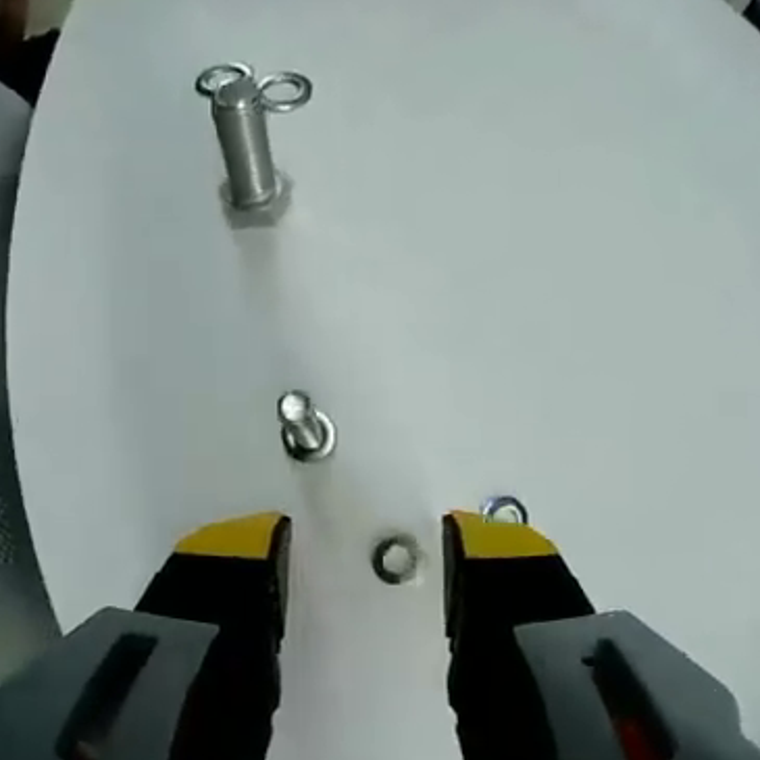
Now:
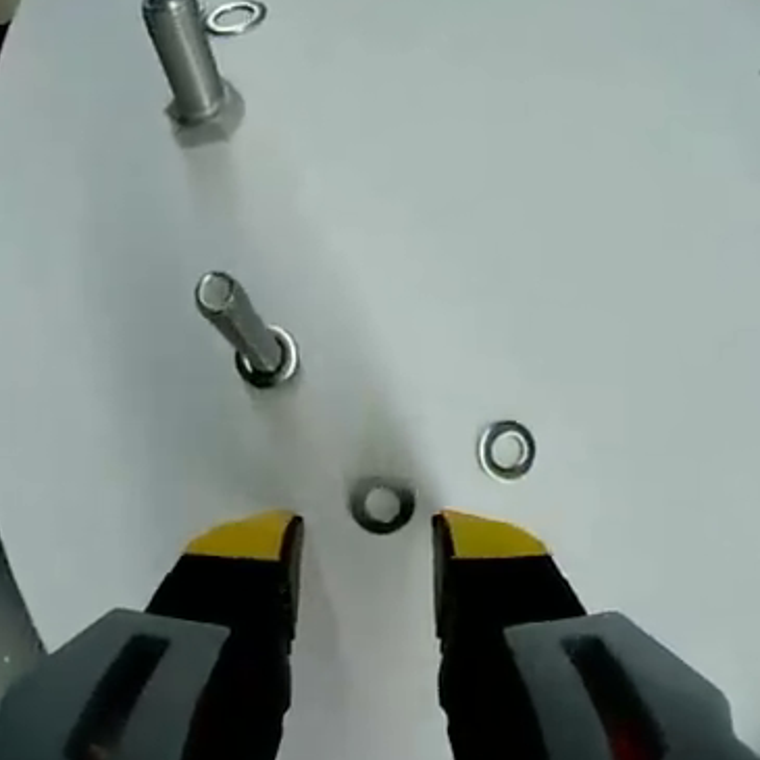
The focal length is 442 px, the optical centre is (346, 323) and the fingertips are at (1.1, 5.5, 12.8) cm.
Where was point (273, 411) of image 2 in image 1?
[309, 481]
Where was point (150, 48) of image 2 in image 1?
[212, 133]
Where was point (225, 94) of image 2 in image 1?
[277, 183]
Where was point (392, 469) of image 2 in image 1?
[407, 528]
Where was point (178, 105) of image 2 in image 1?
[231, 189]
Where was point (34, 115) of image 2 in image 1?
[79, 163]
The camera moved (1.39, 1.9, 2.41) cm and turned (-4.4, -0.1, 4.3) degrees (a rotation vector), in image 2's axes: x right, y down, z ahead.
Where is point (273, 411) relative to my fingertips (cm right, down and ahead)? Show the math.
Match in image 1: (309, 481)
Lens distortion: small
Corrected for the turn = (309, 481) rotated by (4.4, 0.1, -4.3) degrees = (321, 446)
Disparity in x = 321 - 273 = 48 px
Pixels from centre = 321 - 346 = -25 px
Depth = (focal length * move right - pixels from centre * move ahead) / disparity = (442 * 1.39 - (-25) * 2.41) / 48 = (614.38 - (-60.25)) / 48 = 674.63 / 48 = 14.1 cm
Right of the camera = (x - centre x) * depth / focal length = (273 - 346) * 14.1 / 442 = -2.3 cm
Down from the camera = (y - centre y) * depth / focal length = (411 - 323) * 14.1 / 442 = 2.8 cm
From the fingertips = (right, down, depth) - fingertips = (-2.3, 2.8, 14.1) - (1.1, 5.5, 12.8) = (-3.4, -2.7, 1.3) cm
If I closed now, would that point be between the fingertips? no
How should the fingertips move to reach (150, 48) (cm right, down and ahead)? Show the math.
Match in image 1: (212, 133)
Lens distortion: too large to triangulate
Depth: about 19.6 cm
Right of the camera: about -11.0 cm
Down from the camera: about -15.5 cm
From the fingertips = (right, down, depth) - fingertips = (-11.0, -15.5, 19.6) - (1.1, 5.5, 12.8) = (-12.1, -21.0, 6.8) cm
If I closed now, would that point be between the fingertips? no
